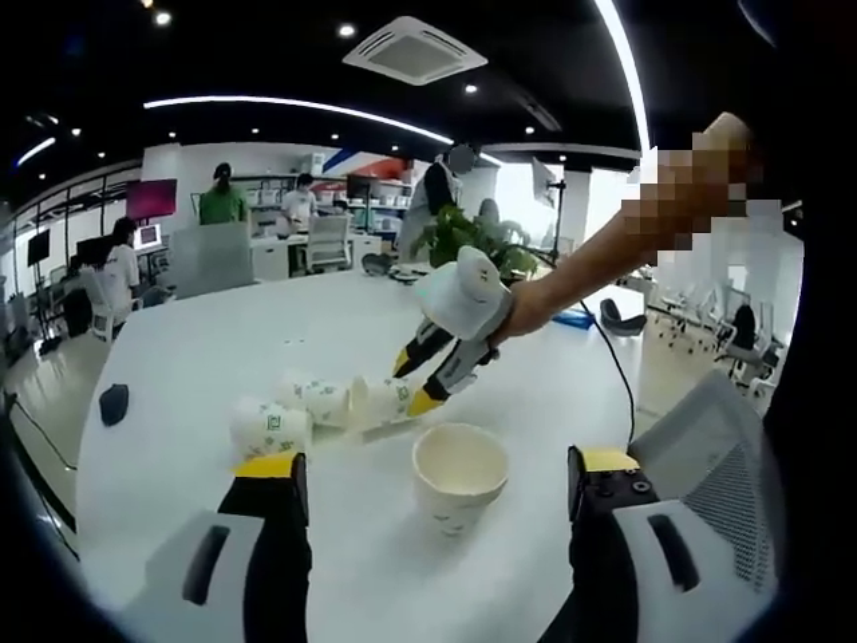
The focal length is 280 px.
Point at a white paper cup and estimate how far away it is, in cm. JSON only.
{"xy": [459, 461], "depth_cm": 20.0}
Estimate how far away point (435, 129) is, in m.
4.335
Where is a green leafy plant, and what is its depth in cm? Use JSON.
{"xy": [453, 231], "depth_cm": 79.8}
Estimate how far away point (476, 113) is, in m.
3.764
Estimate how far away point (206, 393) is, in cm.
33.6
